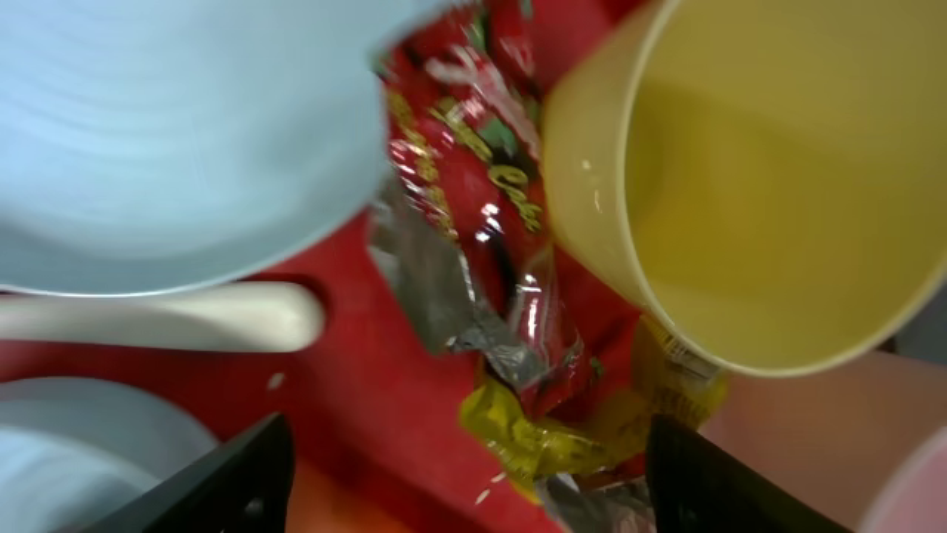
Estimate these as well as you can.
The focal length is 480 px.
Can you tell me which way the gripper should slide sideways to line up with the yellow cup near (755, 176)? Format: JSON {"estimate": "right"}
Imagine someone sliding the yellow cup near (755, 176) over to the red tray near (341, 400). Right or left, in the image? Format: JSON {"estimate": "left"}
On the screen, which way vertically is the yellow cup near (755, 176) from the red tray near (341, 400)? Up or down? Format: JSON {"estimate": "up"}
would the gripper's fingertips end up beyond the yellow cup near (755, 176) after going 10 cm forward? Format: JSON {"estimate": true}
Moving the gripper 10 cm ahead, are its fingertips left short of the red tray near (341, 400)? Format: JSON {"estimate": false}
